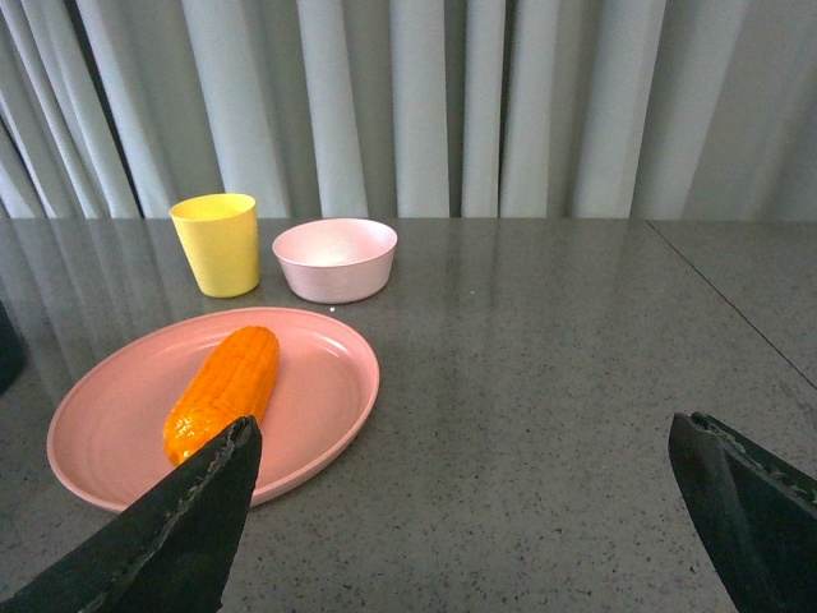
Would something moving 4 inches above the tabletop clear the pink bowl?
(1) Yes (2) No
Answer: (1) Yes
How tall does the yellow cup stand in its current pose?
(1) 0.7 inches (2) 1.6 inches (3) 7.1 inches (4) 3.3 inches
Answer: (4) 3.3 inches
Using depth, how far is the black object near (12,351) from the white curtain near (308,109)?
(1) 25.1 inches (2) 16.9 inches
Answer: (2) 16.9 inches
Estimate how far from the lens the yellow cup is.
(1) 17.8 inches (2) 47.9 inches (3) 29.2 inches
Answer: (1) 17.8 inches
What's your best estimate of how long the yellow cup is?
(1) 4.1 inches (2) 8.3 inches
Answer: (1) 4.1 inches
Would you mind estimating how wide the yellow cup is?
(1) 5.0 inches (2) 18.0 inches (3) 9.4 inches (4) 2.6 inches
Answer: (4) 2.6 inches
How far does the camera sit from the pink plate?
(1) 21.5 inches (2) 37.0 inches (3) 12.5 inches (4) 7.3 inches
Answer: (3) 12.5 inches
